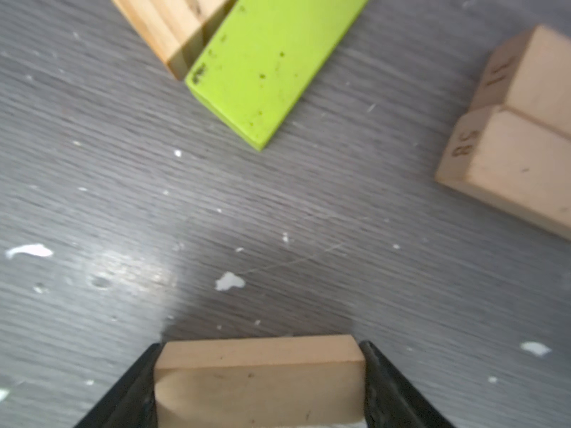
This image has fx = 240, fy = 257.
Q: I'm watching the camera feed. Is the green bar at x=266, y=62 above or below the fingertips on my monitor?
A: The green bar at x=266, y=62 appears above the fingertips in the image.
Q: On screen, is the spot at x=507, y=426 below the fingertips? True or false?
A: True.
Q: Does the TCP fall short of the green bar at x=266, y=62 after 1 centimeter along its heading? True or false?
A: True.
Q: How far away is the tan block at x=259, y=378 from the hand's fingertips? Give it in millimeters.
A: 16 millimeters from the fingertips.
